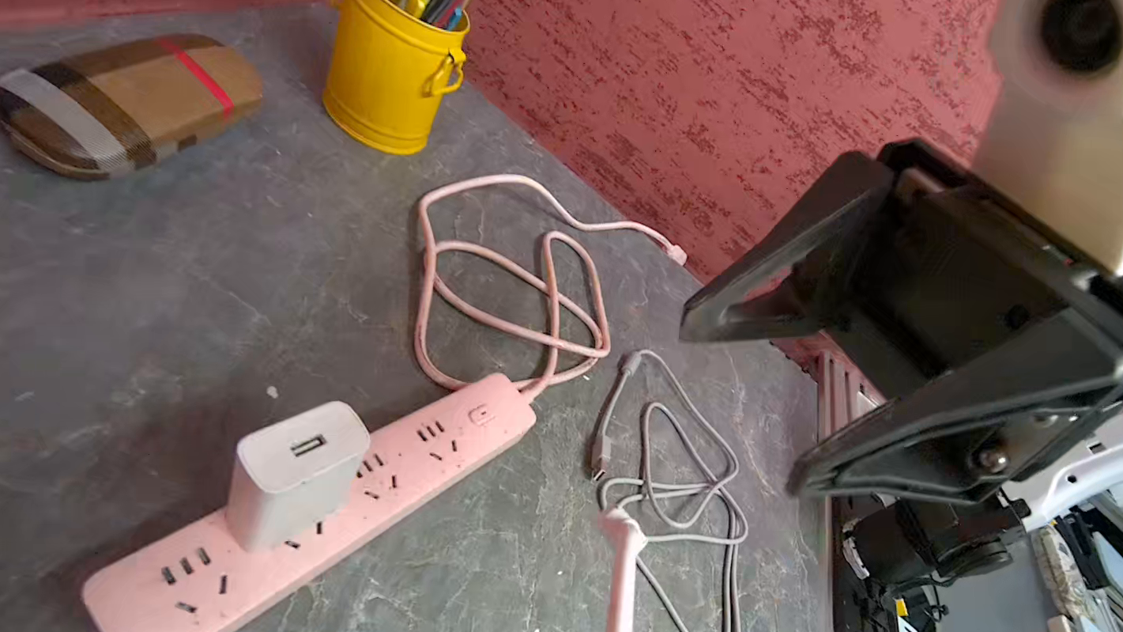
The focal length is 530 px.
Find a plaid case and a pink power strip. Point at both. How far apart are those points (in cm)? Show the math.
Plaid case: pixel (103, 111), depth: about 31.1 cm
Pink power strip: pixel (186, 589), depth: about 21.6 cm
Gap in the image plane: about 25.7 cm
Depth gap = 31.1 - 21.6 = 9.5 cm
Straight-line distance = sqrt(gap in the image plane^2 + depth gap^2) = sqrt(25.7^2 + 9.5^2) = 27.4 cm
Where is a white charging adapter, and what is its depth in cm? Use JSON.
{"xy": [297, 460], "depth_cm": 21.1}
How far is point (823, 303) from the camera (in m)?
0.204
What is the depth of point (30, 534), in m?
0.221
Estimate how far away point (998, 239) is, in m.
0.156
